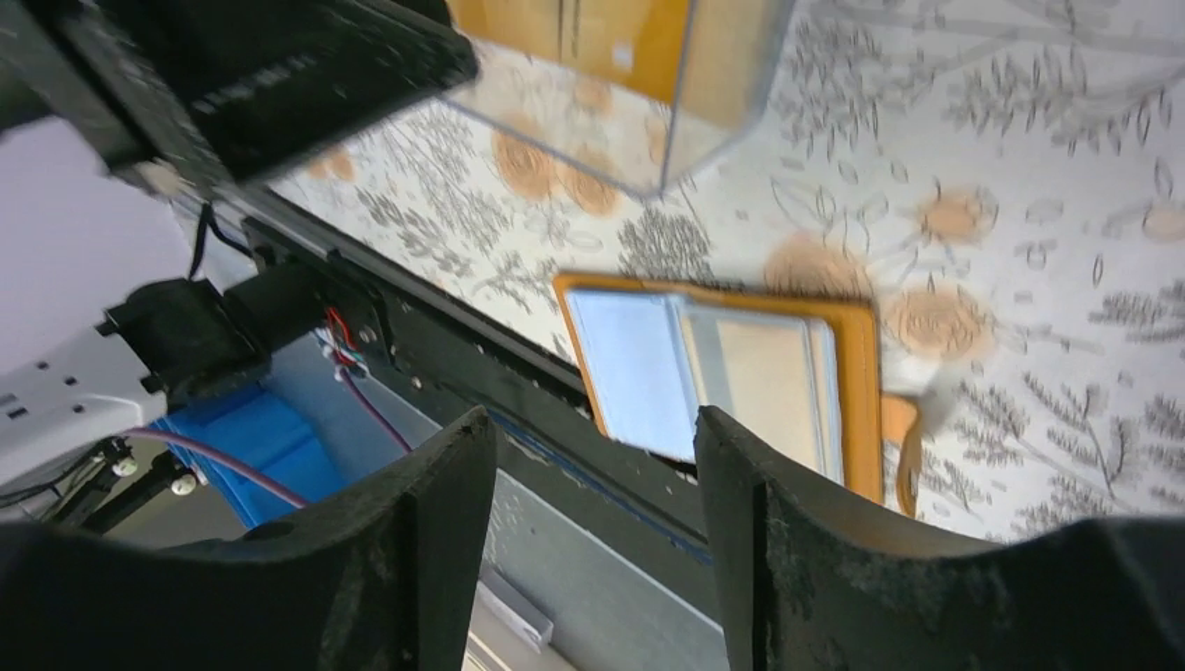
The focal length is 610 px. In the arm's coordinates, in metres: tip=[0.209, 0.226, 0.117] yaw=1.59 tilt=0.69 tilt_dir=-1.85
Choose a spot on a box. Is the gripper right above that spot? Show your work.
Box: at (623, 83)
Spot straight below the gripper: (792, 235)
Gap right in the image ≈ -0.066 m
Gap up in the image ≈ 0.045 m
Image right, in the arm's axes = (cos(yaw), sin(yaw)) = (cos(1.59), sin(1.59)) = (-0.019, 1.000)
Image up, in the arm's axes = (-sin(yaw), cos(yaw)) = (-1.000, -0.019)
Move = gap right · image right + gap up · image up = -0.066 · (-0.019, 1.000) + 0.045 · (-1.000, -0.019) = (-0.044, -0.067) m
Goal = tip + move = (0.209, 0.226) + (-0.044, -0.067) = (0.165, 0.159) m
Distance to move = √((-0.044)² + (-0.067)²) = 0.080 m
Lined up (within 0.02 m)? 0.080 ≥ 0.02, so no
